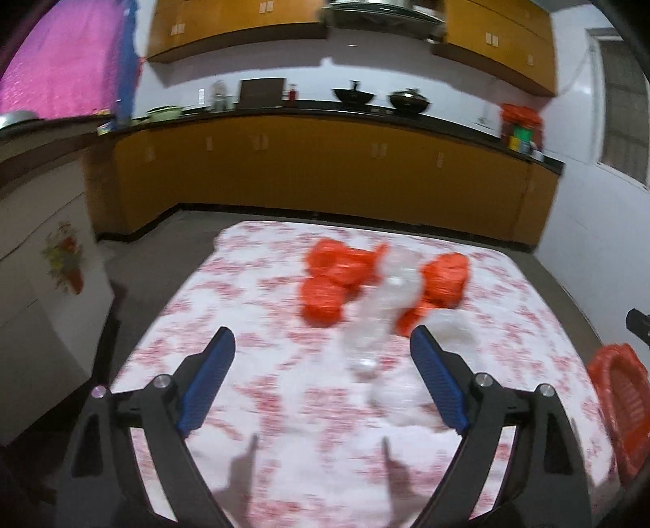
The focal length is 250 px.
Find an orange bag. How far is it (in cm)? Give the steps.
Position in the image: (321, 297)
Edge pixels: (317, 325), (325, 277)
Span in the image = sqrt((325 - 317)^2 + (325 - 277)^2) = 49 px
True span ≈ 5.1 cm
Depth = focal length * true span / span in the image = 250 * 5.1 / 49 = 26.0 cm
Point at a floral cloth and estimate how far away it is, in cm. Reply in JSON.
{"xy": [292, 446], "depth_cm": 14.3}
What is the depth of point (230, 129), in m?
1.41
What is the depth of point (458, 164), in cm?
136.8
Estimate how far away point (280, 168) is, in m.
1.54
